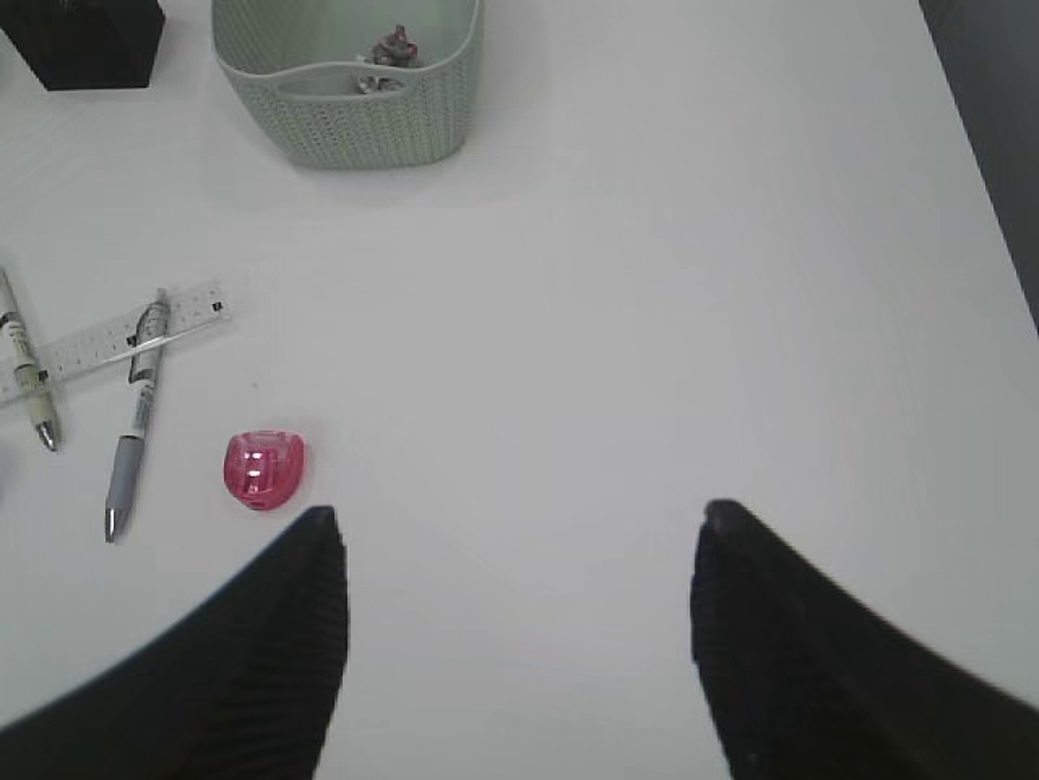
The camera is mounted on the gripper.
Measured from the camera, the ruler is 18 inches away.
From the camera's viewpoint, the closer of the pink sharpener and the pen holder is the pink sharpener.
